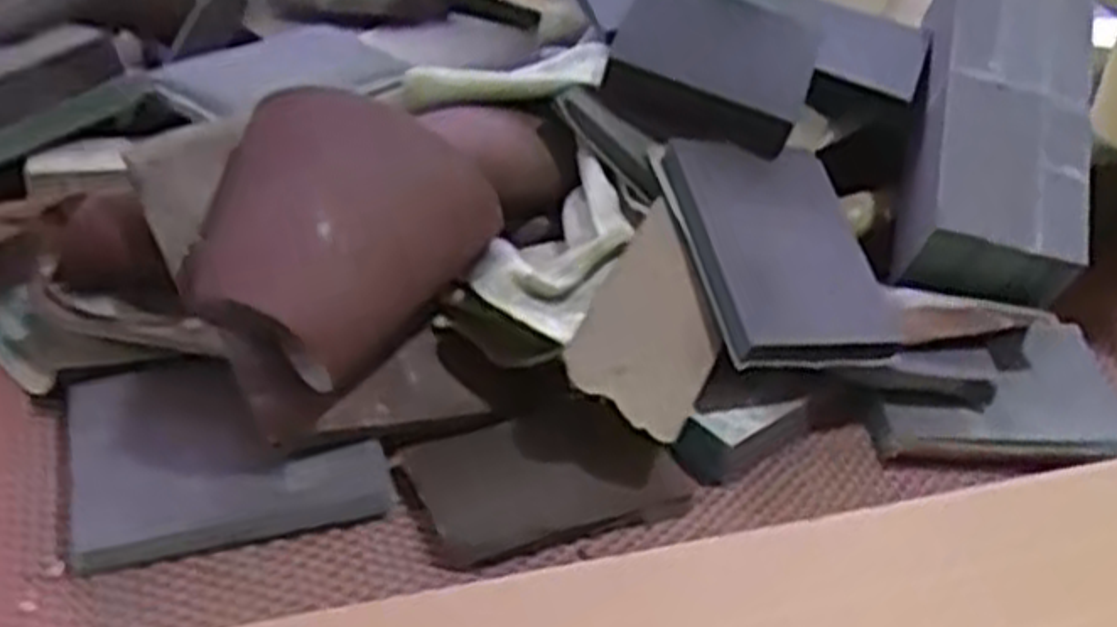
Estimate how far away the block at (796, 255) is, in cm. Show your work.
Edges: (665, 145), (900, 349)
Physical size ≈ 14.6 cm
Size in pixels = √((900 − 665)² + (349 − 145)²) = 311 px
Focal length ≈ 1220 px
Distance = focal length × physical size ÷ size in pixels = 1220 × 14.6 ÷ 311 = 57.3 cm
